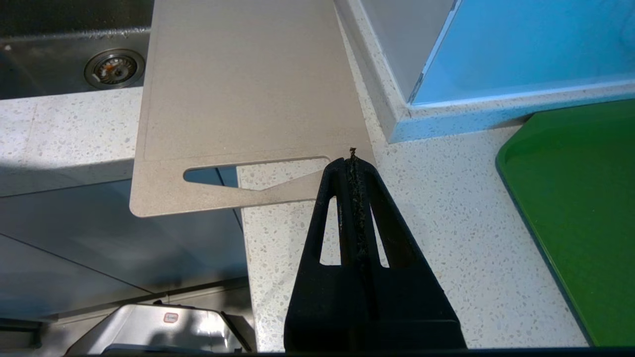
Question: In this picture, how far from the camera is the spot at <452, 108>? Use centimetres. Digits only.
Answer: 31.8

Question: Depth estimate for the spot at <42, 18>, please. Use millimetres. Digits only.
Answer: 653

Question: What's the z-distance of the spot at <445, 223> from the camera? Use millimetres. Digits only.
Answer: 300

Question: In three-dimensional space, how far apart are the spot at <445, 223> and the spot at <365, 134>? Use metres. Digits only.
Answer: 0.119

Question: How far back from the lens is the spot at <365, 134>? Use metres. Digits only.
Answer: 0.338

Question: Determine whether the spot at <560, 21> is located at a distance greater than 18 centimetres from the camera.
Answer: Yes.

